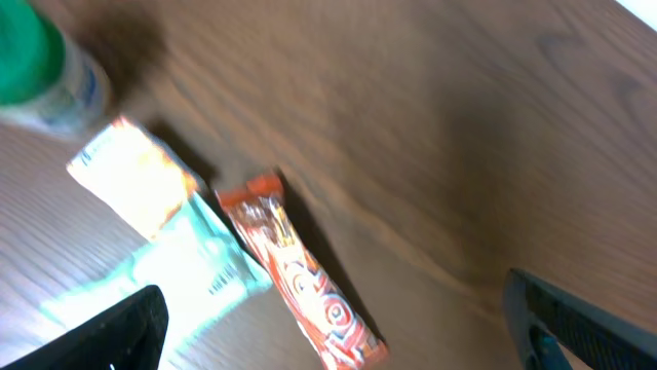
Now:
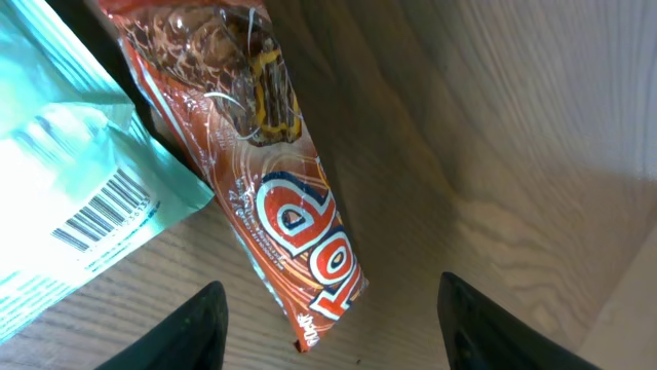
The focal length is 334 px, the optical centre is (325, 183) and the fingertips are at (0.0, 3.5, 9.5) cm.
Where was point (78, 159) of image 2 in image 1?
[213, 258]
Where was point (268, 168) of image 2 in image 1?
[288, 258]
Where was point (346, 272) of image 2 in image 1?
[347, 323]
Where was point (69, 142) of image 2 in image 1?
[211, 252]
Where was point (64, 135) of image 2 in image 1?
[209, 250]
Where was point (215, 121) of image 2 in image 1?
[264, 240]
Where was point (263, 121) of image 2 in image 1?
[281, 236]
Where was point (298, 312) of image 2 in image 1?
[322, 351]
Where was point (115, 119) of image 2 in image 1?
[226, 242]
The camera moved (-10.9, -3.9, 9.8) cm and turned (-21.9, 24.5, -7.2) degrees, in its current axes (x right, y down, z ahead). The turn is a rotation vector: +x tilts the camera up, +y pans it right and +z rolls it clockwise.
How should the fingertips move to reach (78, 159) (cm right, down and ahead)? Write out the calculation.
Same point in image 1: (213, 258)
Lens distortion: small
Corrected for the turn = (213, 258) rotated by (21.9, -24.5, 7.2) degrees = (10, 100)
Parallax in x = 10 - 78 = -68 px
Pixels from centre = 10 - 325 = -315 px
Depth = (focal length * move right - pixels from centre * move ahead) / parallax = (334 * (-10.9) - (-315) * 9.8) / (-68) = (-3640.6 - (-3087)) / (-68) = -553.6 / (-68) = 8.1 cm
Right of the camera = (x - centre x) * depth / focal length = (78 - 325) * 8.1 / 334 = -6.0 cm
Down from the camera = (y - centre y) * depth / focal length = (159 - 183) * 8.1 / 334 = -0.6 cm
Offset = (right, down, depth) - fingertips = (-6.0, -0.6, 8.1) - (0.0, 3.5, 9.5) = (-6.0, -4.1, -1.4) cm
Would closing now pinch that exact spot? no
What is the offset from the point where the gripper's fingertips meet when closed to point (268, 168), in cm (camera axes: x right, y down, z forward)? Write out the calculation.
Same point in image 1: (288, 258)
Lens distortion: small
Corrected for the turn = (288, 258) rotated by (21.9, -24.5, 7.2) degrees = (123, 112)
Parallax in x = 123 - 268 = -145 px
Pixels from centre = 123 - 325 = -202 px
Depth = (focal length * move right - pixels from centre * move ahead) / parallax = (334 * (-10.9) - (-202) * 9.8) / (-145) = (-3640.6 - (-1979.6)) / (-145) = -1661 / (-145) = 11.5 cm
Right of the camera = (x - centre x) * depth / focal length = (268 - 325) * 11.5 / 334 = -2.0 cm
Down from the camera = (y - centre y) * depth / focal length = (168 - 183) * 11.5 / 334 = -0.5 cm
Offset = (right, down, depth) - fingertips = (-2.0, -0.5, 11.5) - (0.0, 3.5, 9.5) = (-2.0, -4.0, 2.0) cm
Would closing now pinch that exact spot? no
